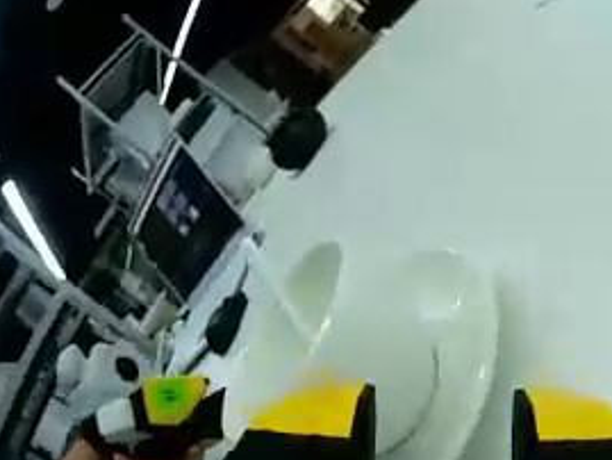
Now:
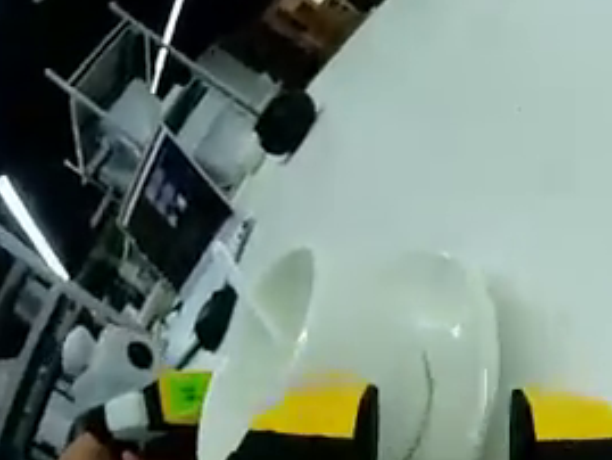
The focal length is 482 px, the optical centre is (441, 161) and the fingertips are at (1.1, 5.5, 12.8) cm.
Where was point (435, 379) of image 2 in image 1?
[441, 373]
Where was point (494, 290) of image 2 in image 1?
[501, 294]
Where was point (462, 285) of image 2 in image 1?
[471, 288]
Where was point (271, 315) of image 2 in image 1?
[298, 306]
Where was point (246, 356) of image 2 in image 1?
[271, 347]
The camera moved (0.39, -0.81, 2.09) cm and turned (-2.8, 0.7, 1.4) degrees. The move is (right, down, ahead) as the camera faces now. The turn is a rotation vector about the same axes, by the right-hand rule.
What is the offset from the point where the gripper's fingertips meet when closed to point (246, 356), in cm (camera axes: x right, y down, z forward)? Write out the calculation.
Match in image 1: (271, 347)
Lens distortion: too large to triangulate
Estimated depth ~ 17.8 cm
Right of the camera ~ -8.2 cm
Down from the camera ~ 8.1 cm
From the fingertips = (right, down, depth) - fingertips = (-8.2, 8.1, 17.8) - (1.1, 5.5, 12.8) = (-9.3, 2.6, 5.0) cm
Between the fingers? no
